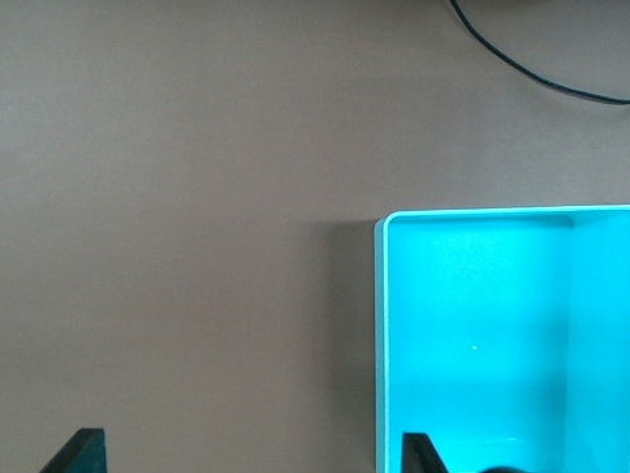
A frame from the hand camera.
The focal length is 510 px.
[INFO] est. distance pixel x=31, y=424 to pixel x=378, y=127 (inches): 20.0
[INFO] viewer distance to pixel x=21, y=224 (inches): 20.9
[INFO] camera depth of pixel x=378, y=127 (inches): 21.6
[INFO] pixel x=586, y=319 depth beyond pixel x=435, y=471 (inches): 16.7
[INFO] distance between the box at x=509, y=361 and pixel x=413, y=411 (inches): 4.8
